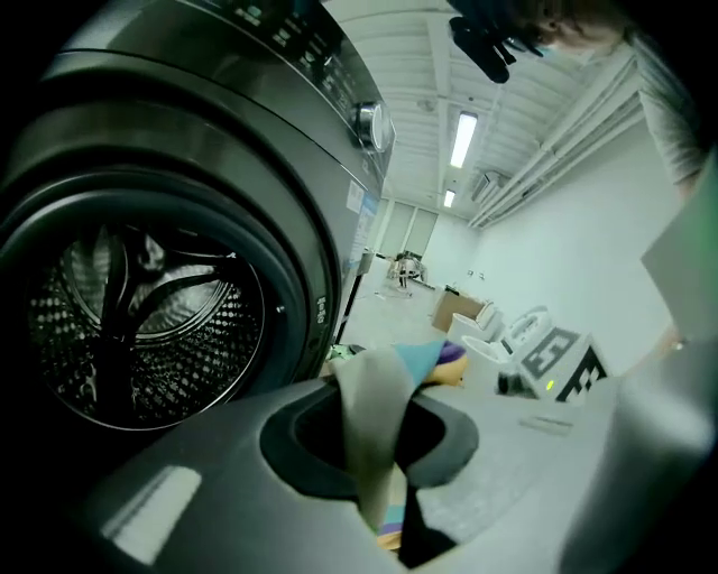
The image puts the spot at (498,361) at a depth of 3.7ft.
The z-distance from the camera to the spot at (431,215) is 14.8ft.
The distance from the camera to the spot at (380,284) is 10.9ft.
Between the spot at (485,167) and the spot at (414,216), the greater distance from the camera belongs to the spot at (414,216).
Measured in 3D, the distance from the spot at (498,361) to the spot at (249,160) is 5.8ft.
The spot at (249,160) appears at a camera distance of 0.3ft.
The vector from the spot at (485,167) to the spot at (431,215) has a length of 7.9ft.
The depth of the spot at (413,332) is 6.8ft.
